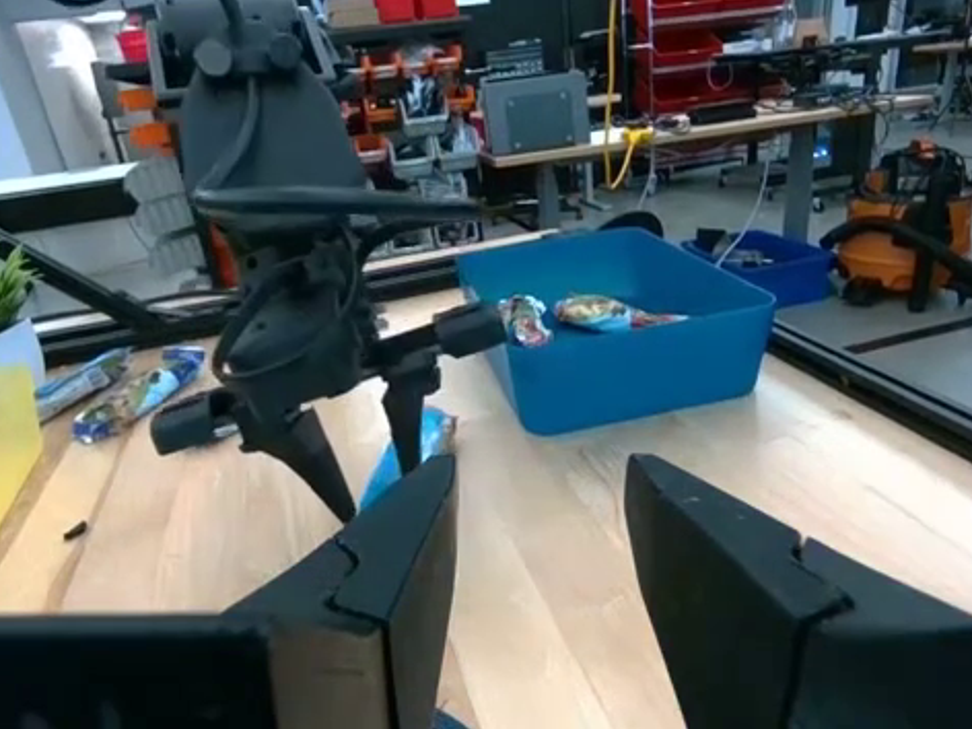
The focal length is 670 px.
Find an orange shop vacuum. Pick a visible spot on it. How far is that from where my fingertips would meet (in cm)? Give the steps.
Where the fingertips would meet: at (541, 479), depth ≈ 10.9 cm
Orange shop vacuum: at (903, 241), depth ≈ 235.2 cm
Ahead = object depth − fingertip depth = 235.2 − 10.9 = 224.3 cm
Right of the fingertips ≈ 149.7 cm
Down from the fingertips ≈ -45.5 cm
Total distance = √(ahead² + right² + down²) = √(224.3² + 149.7² + (-45.5)²) = 273.5 cm
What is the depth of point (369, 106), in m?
2.041
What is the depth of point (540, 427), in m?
0.450
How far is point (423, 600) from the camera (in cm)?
7.3
